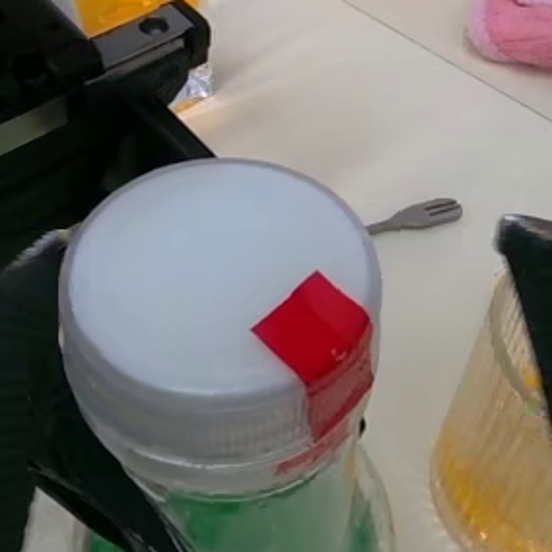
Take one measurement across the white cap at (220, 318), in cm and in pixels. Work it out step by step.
Real span ≈ 4.0 cm
Endpoints: (220, 160), (220, 490)
Span in the image = 490 - 160 = 330 px
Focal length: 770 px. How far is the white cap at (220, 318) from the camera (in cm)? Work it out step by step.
Depth = focal length · real span / span in the image = 770 · 4.0 / 330 = 9.3 cm
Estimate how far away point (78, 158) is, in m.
0.150
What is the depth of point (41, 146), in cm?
13.9
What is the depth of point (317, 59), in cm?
43.9
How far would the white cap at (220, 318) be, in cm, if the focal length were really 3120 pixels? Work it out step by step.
Depth = focal length · real span / span in the image = 3120 · 4.0 / 330 = 37.8 cm
